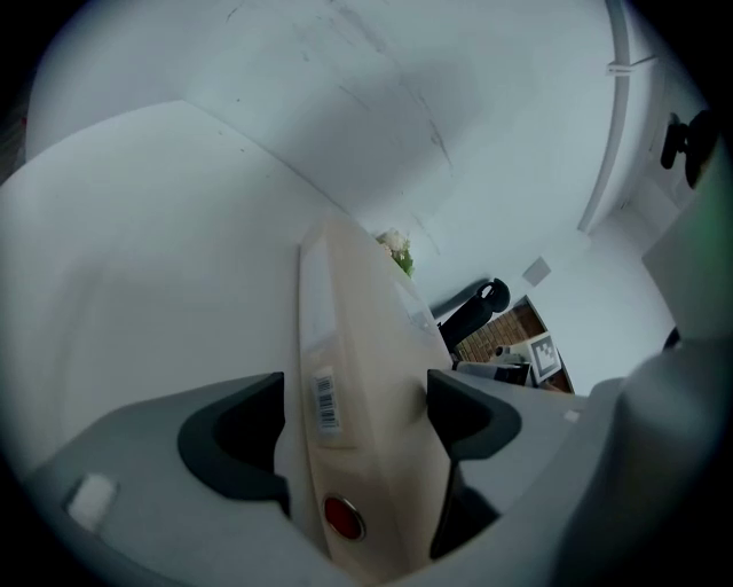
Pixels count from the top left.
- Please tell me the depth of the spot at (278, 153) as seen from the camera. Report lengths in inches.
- 10.4 in or so.
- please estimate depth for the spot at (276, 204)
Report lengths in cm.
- 20.8 cm, roughly.
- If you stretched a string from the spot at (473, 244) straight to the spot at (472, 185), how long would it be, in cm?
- Around 31.4 cm, point to point.
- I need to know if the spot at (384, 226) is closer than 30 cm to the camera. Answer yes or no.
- No
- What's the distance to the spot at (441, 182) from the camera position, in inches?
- I'd estimate 15.9 in.
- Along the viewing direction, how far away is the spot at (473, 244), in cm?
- 67.2 cm or so.
